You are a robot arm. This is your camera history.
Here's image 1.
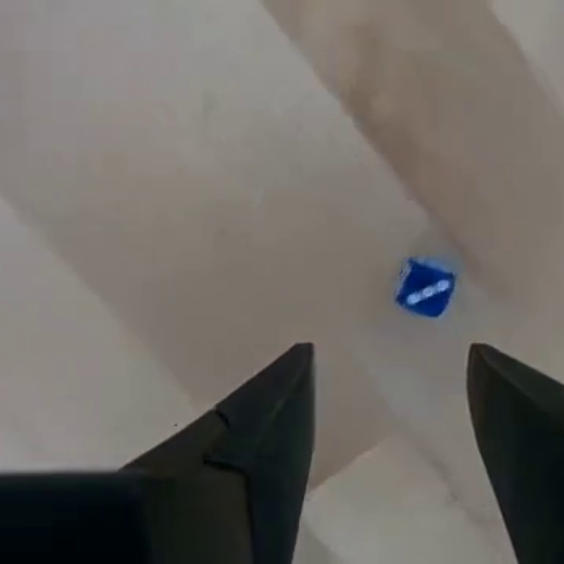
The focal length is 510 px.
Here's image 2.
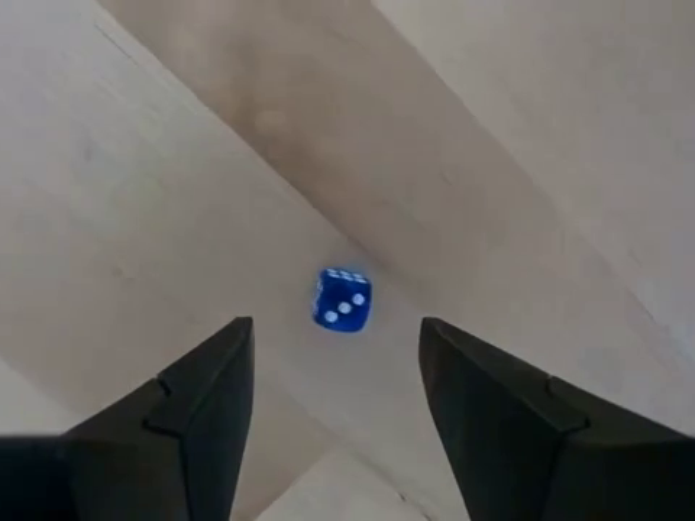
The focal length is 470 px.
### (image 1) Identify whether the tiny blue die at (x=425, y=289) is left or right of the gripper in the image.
right

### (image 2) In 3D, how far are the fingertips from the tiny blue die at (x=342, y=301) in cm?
2.1

